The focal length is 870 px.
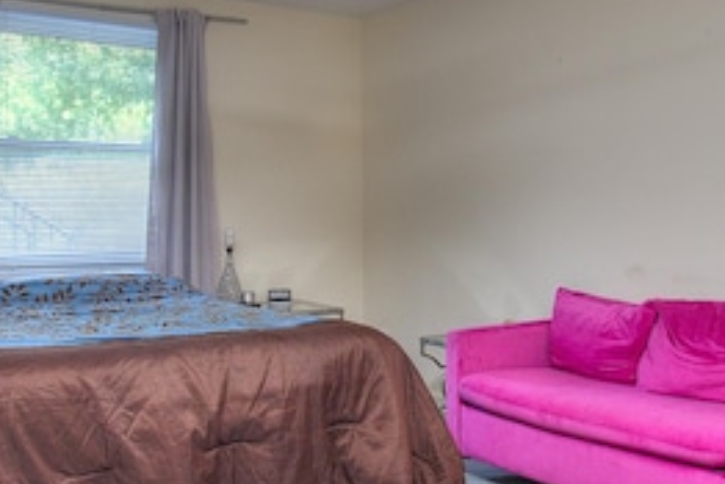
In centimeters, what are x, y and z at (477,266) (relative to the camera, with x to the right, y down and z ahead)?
(62, 13, 471)

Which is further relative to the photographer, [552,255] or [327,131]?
[327,131]

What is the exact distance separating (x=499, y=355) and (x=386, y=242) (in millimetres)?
1747

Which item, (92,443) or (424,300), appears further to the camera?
(424,300)

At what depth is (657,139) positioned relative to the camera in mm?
3752

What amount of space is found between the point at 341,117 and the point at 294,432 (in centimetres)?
310

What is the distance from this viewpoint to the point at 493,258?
4605 millimetres

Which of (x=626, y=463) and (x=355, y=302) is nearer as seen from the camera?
(x=626, y=463)

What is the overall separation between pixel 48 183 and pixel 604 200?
109 inches

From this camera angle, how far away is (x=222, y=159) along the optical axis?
4.99m

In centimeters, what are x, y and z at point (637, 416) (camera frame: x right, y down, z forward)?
(92, 58, 293)

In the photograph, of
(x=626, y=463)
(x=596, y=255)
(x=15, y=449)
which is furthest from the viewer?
(x=596, y=255)

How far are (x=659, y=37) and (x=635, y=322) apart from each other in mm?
1241

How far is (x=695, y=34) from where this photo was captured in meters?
3.57

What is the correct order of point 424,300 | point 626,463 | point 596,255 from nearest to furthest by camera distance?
point 626,463 → point 596,255 → point 424,300

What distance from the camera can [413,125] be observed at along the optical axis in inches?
203

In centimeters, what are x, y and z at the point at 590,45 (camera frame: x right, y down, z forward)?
(107, -92, 403)

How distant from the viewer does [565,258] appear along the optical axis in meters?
4.20

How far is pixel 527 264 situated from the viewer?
4.41 metres

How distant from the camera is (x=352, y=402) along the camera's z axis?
2865 mm

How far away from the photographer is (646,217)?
3.82m

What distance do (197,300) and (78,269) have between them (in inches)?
35.1

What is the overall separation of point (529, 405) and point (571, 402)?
0.19 meters
